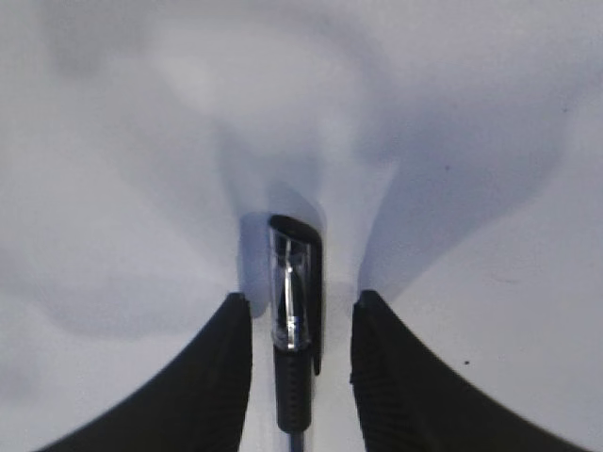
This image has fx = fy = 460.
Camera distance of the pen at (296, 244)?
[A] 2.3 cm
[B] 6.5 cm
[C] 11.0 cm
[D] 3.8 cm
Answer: [C]
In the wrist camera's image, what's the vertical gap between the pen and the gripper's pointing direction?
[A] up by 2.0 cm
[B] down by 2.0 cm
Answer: [A]
